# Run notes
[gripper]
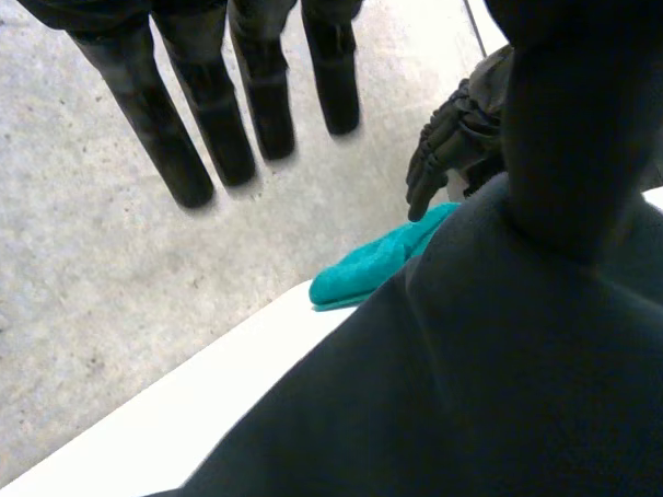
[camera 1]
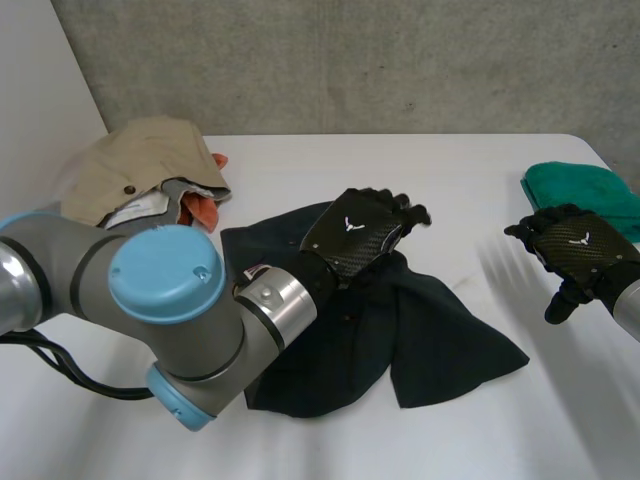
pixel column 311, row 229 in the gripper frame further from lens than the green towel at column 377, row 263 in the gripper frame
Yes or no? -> yes
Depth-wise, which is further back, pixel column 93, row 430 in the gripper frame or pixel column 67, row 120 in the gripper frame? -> pixel column 67, row 120 in the gripper frame
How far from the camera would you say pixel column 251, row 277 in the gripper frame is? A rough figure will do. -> ~844 mm
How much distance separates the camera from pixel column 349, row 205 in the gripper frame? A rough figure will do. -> ~1144 mm
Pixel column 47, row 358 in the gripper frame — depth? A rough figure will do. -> ~561 mm
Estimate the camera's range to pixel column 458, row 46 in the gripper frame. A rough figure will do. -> ~2124 mm
